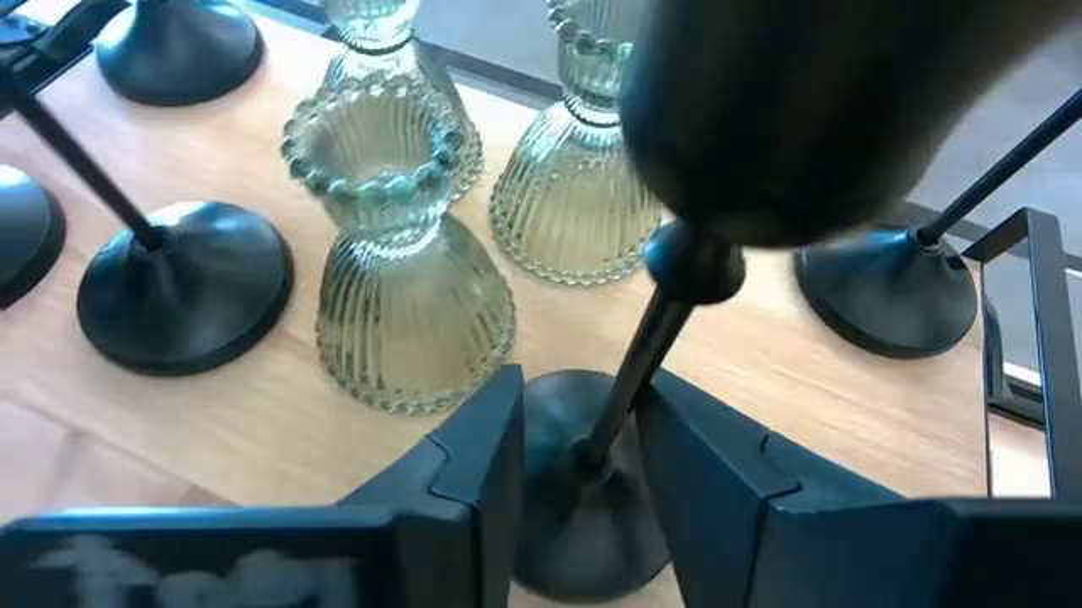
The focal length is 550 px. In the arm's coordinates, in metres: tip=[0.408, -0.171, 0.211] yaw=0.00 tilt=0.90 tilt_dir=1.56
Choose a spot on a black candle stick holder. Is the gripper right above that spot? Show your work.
Black candle stick holder: pixel (178, 44)
Where the gripper would land: (591, 392)
Error right in the picture ≈ -0.166 m
Error up in the picture ≈ 0.175 m
Picture right, in the arm's axes = (cos(yaw), sin(yaw)) = (cos(0.00), sin(0.00)) = (1.000, 0.000)
Picture up, in the arm's axes = (-sin(yaw), cos(yaw)) = (0.000, 1.000)
Move = error right × picture right + error up × picture up = -0.166 × (1.000, 0.000) + 0.175 × (0.000, 1.000) = (-0.166, 0.175) m
New position = tip + move = (0.408, -0.171) + (-0.166, 0.175) = (0.242, 0.004) m
Distance to move = √((-0.166)² + 0.175²) = 0.241 m
Lined up (within 0.02 m)? 0.241 ≥ 0.02, so no
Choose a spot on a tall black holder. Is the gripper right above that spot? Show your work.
Tall black holder: pixel (885, 281)
Where the gripper would land: (591, 392)
Error right in the picture ≈ 0.115 m
Error up in the picture ≈ 0.067 m
Picture right, in the arm's axes = (cos(yaw), sin(yaw)) = (cos(0.00), sin(0.00)) = (1.000, 0.000)
Picture up, in the arm's axes = (-sin(yaw), cos(yaw)) = (0.000, 1.000)
Move = error right × picture right + error up × picture up = 0.115 × (1.000, 0.000) + 0.067 × (0.000, 1.000) = (0.115, 0.067) m
New position = tip + move = (0.408, -0.171) + (0.115, 0.067) = (0.523, -0.104) m
Distance to move = √(0.115² + 0.067²) = 0.133 m
Lined up (within 0.02 m)? 0.133 ≥ 0.02, so no
